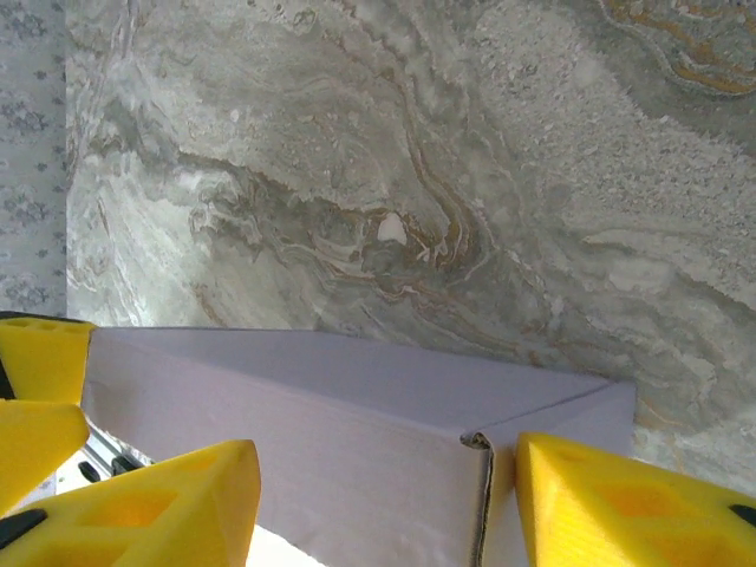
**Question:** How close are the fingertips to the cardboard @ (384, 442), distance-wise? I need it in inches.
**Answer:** 0.5 inches.

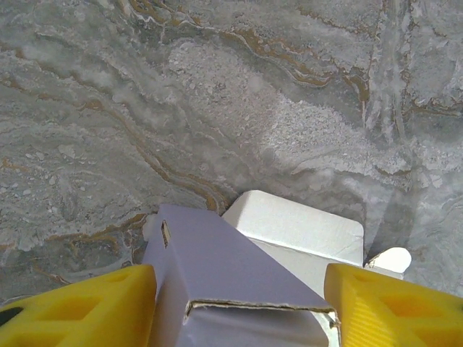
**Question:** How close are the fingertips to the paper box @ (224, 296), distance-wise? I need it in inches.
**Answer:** 0.9 inches.

